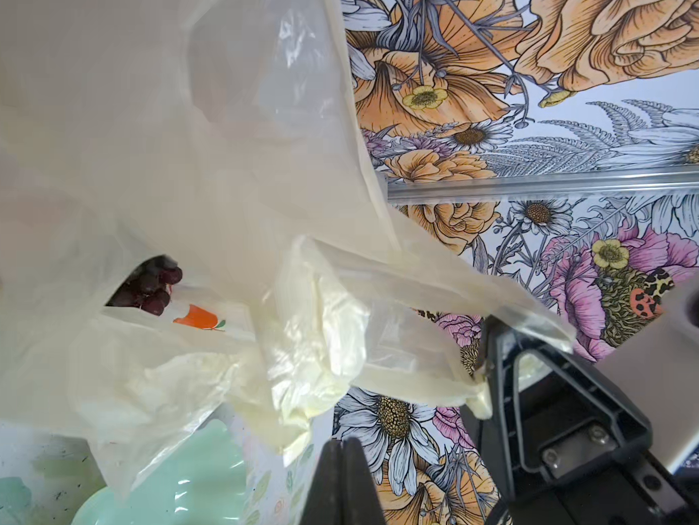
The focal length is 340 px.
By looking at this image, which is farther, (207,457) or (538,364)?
(207,457)

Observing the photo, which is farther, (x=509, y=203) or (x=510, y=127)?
(x=509, y=203)

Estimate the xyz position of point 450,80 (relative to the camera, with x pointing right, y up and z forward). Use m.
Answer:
(0.140, 0.236, 0.477)

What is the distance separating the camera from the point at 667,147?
23.58 inches

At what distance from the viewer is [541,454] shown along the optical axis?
151mm

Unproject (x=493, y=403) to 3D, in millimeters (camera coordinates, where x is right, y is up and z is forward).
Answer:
(59, -54, 140)

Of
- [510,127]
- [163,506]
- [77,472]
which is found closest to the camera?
[77,472]

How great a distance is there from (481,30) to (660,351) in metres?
0.37

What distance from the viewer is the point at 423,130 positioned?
606 millimetres

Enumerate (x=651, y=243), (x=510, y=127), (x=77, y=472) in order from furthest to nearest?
(x=651, y=243) > (x=510, y=127) > (x=77, y=472)

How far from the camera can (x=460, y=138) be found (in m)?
0.63

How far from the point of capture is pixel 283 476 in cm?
63.3

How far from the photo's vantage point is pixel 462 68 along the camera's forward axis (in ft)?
1.50

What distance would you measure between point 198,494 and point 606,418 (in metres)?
0.46

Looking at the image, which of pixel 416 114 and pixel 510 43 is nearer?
pixel 510 43

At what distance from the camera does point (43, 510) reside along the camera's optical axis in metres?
0.30

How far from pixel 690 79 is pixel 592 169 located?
0.834 feet

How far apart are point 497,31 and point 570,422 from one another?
0.40m

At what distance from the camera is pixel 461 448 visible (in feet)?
2.49

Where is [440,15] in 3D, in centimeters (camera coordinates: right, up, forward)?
(10.0, 25.4, 37.8)

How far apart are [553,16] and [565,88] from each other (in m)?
0.14

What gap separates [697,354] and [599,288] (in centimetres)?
65.0

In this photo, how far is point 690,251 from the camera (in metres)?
0.65
